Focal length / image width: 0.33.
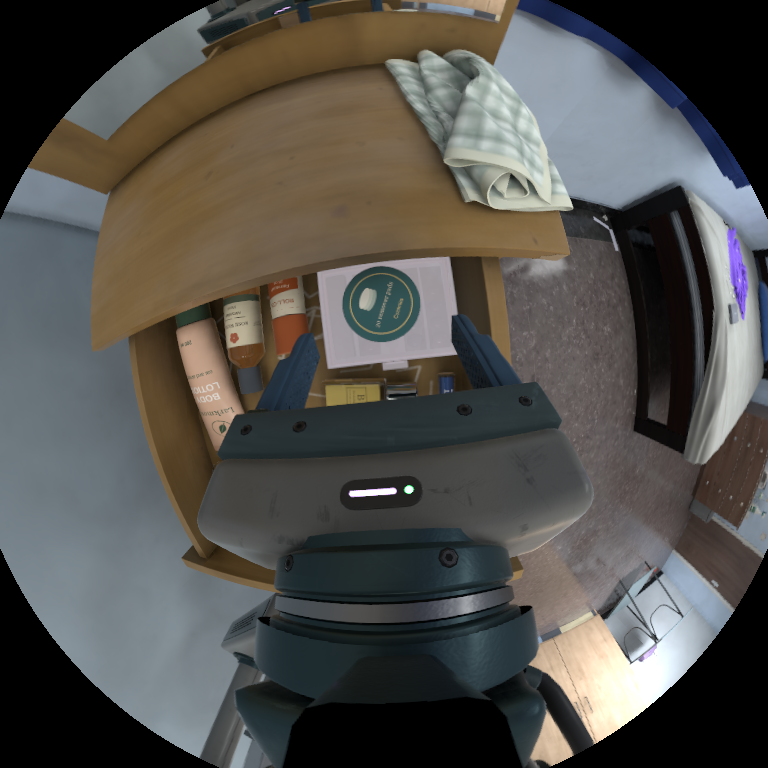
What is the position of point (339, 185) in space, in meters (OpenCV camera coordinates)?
(-0.027, -0.118, 0.116)

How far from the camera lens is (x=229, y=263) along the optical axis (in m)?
0.125

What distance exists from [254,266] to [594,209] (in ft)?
4.836

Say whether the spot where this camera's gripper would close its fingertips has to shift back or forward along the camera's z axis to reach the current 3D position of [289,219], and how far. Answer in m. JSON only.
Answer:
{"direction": "back", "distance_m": 0.041}

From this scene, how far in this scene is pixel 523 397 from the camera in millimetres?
71

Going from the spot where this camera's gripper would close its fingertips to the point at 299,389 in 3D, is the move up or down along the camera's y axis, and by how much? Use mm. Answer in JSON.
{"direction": "down", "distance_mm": 34}

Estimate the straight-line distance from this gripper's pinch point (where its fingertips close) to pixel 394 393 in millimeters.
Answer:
90

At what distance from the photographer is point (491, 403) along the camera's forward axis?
0.072 m

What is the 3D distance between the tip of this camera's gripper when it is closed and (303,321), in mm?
108

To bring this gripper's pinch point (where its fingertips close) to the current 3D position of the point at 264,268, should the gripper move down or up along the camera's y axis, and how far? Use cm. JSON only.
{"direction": "up", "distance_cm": 3.7}

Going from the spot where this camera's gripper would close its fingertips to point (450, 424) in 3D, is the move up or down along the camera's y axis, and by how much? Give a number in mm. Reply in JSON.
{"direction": "down", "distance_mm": 43}

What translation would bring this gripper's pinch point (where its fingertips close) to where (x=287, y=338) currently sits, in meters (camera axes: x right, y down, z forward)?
(-0.090, -0.011, 0.061)

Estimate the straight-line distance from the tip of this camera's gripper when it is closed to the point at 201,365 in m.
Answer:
0.210

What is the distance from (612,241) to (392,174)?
1.446 metres

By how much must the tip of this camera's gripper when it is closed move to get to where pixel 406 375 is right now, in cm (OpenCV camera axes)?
(2.4, 2.2, 10.1)

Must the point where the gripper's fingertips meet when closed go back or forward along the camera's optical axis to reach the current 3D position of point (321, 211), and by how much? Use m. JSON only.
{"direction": "back", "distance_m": 0.042}

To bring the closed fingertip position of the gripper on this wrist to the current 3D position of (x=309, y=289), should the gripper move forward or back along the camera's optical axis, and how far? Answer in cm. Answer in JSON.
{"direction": "forward", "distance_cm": 8.8}

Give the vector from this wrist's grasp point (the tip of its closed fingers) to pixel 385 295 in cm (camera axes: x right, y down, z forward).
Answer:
(0.2, -4.2, 4.0)

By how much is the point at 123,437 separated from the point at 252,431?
0.769 m

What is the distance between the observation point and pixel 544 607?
1.176 m
